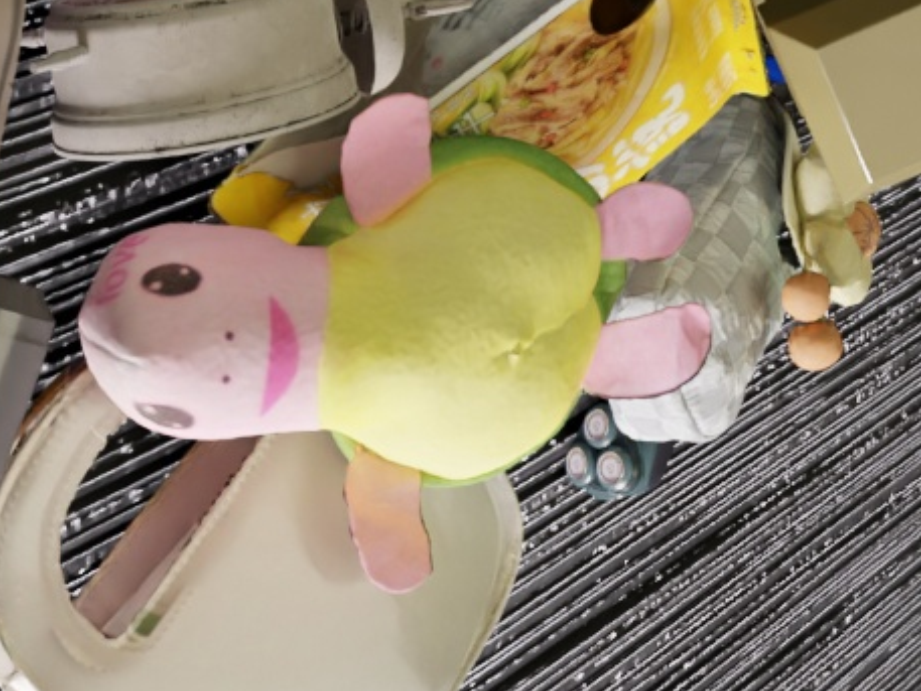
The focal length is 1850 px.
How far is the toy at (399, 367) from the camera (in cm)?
68.2
